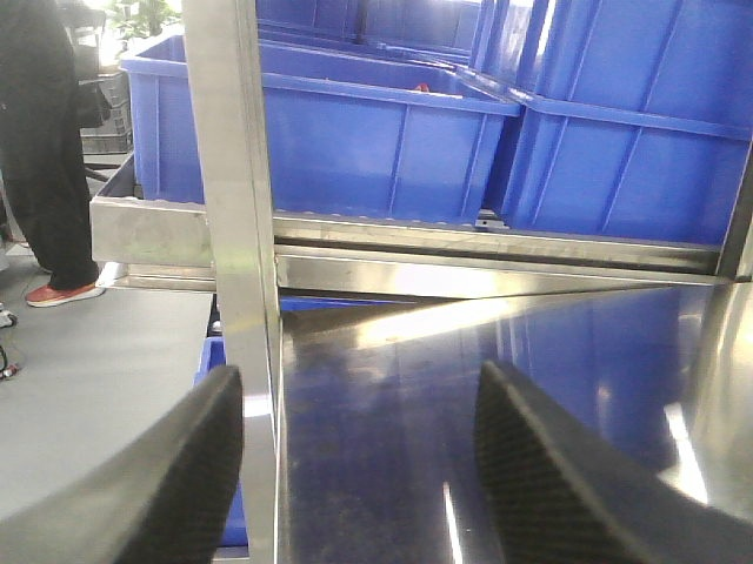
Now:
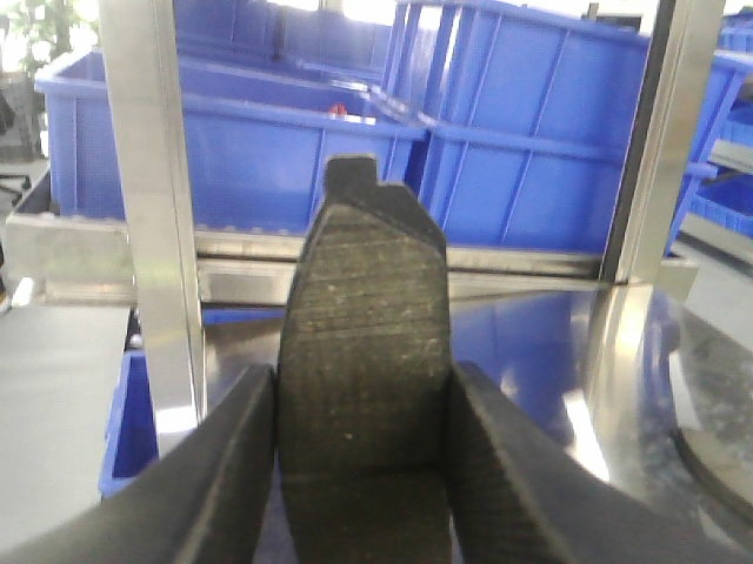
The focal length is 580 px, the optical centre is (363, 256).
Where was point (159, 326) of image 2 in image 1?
[237, 312]
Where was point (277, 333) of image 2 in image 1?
[354, 323]
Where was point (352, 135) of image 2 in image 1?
[438, 112]
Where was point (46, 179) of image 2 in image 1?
[130, 161]
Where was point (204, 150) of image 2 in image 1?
[283, 132]
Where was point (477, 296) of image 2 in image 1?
[573, 291]
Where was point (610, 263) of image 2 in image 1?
[730, 256]
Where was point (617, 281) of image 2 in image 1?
[738, 276]
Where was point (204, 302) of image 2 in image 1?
[281, 289]
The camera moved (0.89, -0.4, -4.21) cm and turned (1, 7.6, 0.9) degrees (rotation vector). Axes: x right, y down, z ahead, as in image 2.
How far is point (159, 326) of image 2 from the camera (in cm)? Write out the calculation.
Same point in image 1: (237, 312)
Lens distortion: small
Without the rotation = (237, 312) rotated by (-1, -7.6, -0.9) degrees = (154, 327)
Parallax in x = 154 - 159 = -5 px, too small to triangulate
Depth ≈ 65.2 cm
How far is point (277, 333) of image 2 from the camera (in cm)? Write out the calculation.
Same point in image 1: (354, 323)
Lens distortion: small
Without the rotation = (354, 323) rotated by (-1, -7.6, -0.9) degrees = (277, 335)
Parallax in y = 335 - 333 = 2 px, too small to triangulate
Depth ≈ 66.9 cm
